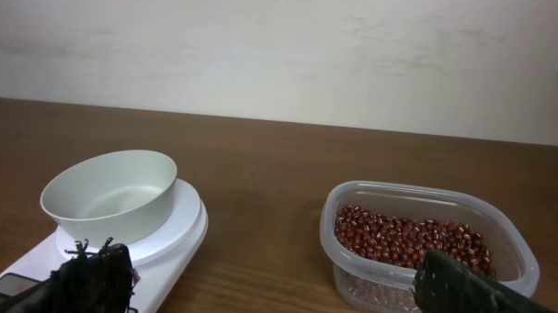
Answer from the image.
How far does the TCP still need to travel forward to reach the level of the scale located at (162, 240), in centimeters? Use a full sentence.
The along-axis distance from the fingertips to the scale located at (162, 240) works out to 15.2cm.

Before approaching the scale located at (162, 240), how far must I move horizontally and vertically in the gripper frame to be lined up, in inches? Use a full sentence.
To center the scale located at (162, 240) on the tool axis, the gripper moves 4.4in to the left and 4.9in down.

